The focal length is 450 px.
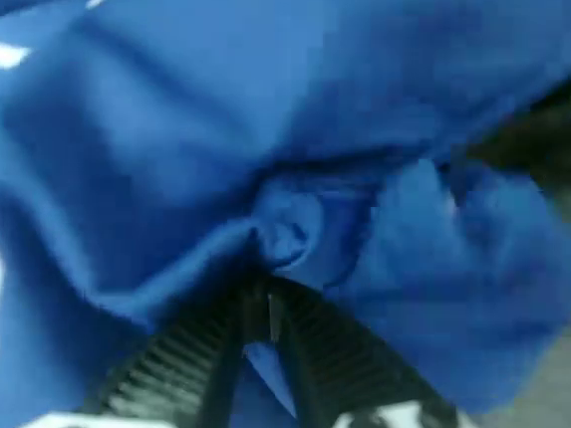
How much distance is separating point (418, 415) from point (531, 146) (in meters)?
0.094

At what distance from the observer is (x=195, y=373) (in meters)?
0.090

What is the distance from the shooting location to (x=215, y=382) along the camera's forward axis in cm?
9.0

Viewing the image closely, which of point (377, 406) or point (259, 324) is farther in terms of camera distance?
point (259, 324)

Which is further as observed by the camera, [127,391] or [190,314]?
[190,314]

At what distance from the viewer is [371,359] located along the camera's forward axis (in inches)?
3.70

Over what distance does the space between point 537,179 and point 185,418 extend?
0.119 metres

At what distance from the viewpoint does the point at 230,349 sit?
0.104m

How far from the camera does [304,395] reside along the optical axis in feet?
0.298

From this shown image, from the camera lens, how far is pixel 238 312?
0.373 ft

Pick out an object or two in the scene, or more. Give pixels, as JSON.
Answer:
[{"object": "blue shirt", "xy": [172, 117]}]

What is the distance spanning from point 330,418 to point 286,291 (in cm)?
4.4

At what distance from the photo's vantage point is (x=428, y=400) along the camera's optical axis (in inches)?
3.22

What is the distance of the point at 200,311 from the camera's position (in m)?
0.112

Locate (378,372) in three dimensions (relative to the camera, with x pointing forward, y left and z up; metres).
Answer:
(0.090, -0.019, -0.032)

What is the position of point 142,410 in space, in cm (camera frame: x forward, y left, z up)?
(8.1, 2.5, -3.5)

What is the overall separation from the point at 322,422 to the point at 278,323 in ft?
0.135

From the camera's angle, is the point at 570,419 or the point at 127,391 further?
the point at 570,419
